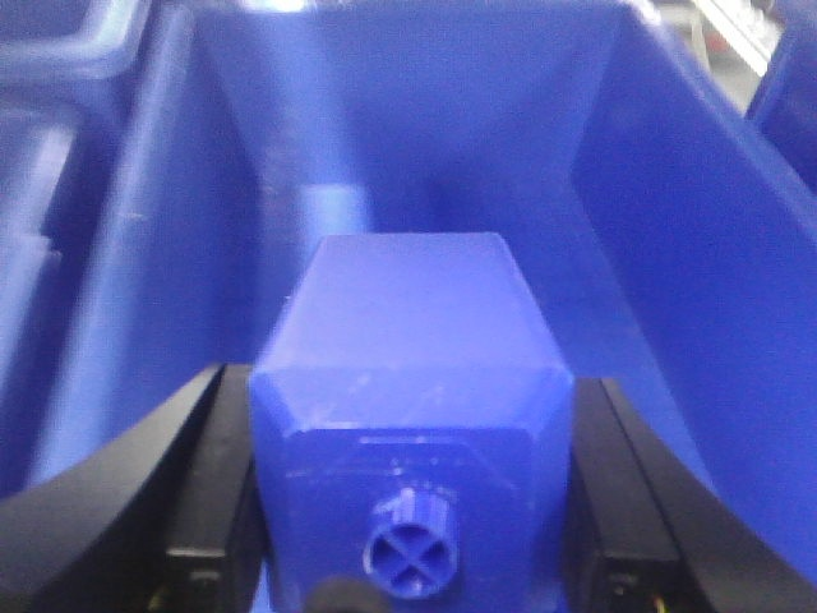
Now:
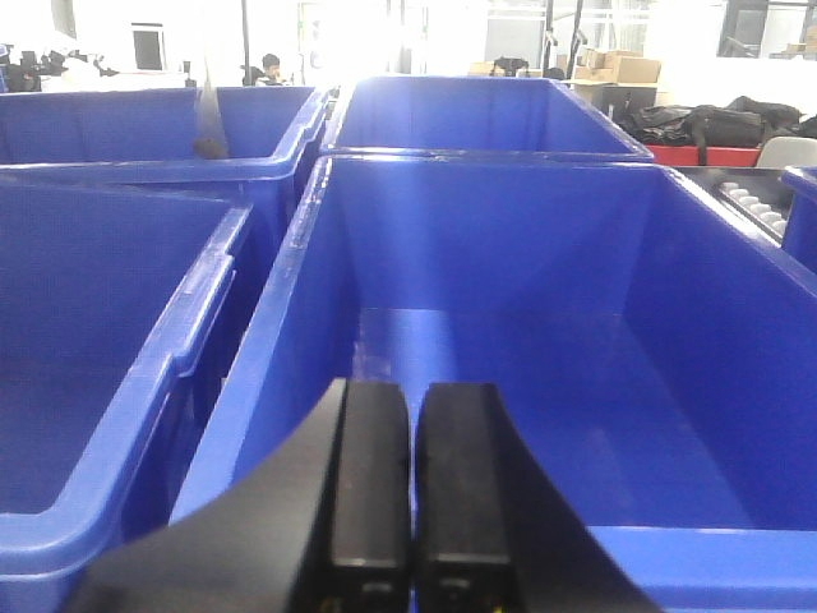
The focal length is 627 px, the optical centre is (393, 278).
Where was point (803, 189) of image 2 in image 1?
[798, 22]
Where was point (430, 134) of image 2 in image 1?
out of view
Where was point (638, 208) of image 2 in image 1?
[597, 53]
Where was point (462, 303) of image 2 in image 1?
[384, 175]
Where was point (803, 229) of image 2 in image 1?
[788, 75]
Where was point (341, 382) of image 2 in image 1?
on the gripper
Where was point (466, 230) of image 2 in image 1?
[383, 90]
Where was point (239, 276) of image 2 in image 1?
[73, 239]
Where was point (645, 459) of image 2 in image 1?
hidden
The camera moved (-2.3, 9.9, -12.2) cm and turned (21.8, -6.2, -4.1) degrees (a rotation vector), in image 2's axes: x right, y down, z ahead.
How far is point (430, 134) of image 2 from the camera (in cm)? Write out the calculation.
Same point in image 1: out of view, so can't triangulate
Estimated depth ~ 104.8 cm
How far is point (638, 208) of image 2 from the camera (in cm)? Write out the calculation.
Same point in image 1: (597, 53)
Lens distortion: small
With the camera's turn undone = (597, 53) rotated by (-21.8, 6.2, 4.1) degrees = (669, 314)
Shift in y = 314 - 208 = 106 px
Pixels from centre = 314 - 278 = 36 px
Depth = (focal length * move down - pixels from centre * move ahead) / shift = (627 * 9.9 - 36 * (-12.2)) / 106 = (6207.3 - (-439.2)) / 106 = 6646.5 / 106 = 62.7 cm
